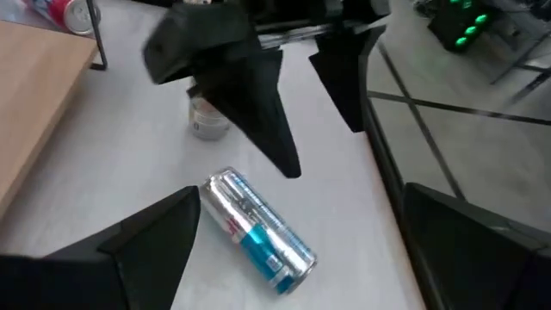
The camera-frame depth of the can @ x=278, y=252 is 26 centimeters.
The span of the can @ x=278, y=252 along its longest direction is 13 centimeters.
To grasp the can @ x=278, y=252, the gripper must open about 5 centimeters.
